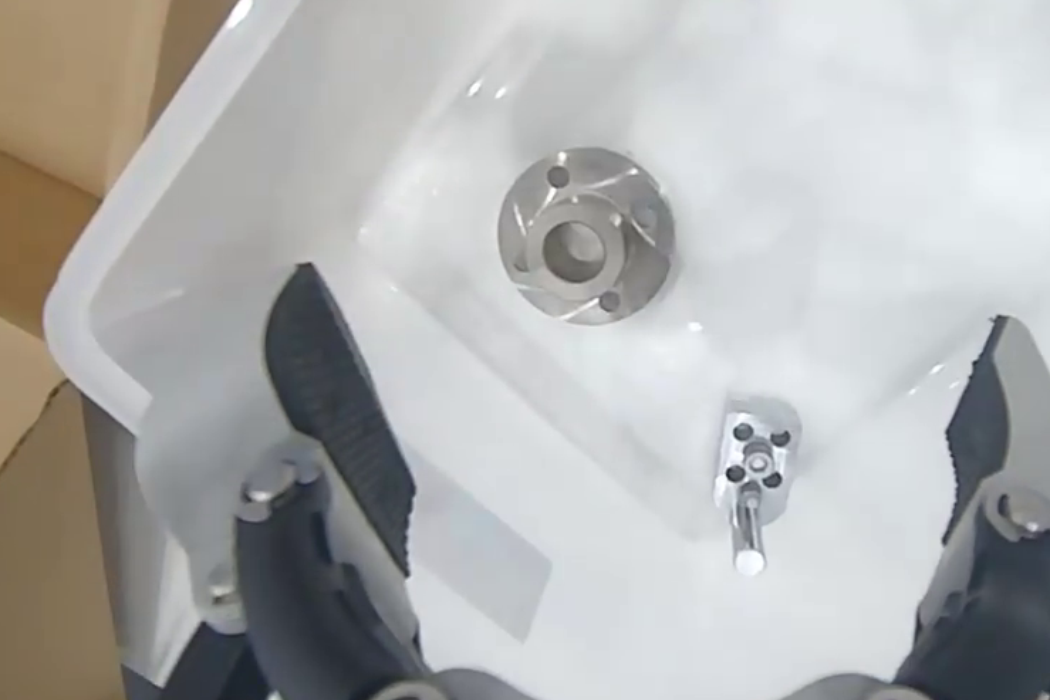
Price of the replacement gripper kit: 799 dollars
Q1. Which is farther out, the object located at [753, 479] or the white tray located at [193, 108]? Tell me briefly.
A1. The farther one is the object located at [753, 479].

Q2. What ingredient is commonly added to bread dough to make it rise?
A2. Yeast

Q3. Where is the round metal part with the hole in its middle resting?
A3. It is resting in the white bin.

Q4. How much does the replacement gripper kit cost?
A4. 799 dollars

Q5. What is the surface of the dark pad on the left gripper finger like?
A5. It is ridged, with fine lines across it.

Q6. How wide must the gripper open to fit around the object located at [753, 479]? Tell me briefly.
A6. 26 mm wide.

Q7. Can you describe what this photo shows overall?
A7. A gripper with two dark-padded fingers is held over a white plastic bin. Inside the bin are two metal parts, and some brown cardboard-like material is visible outside it on the left.

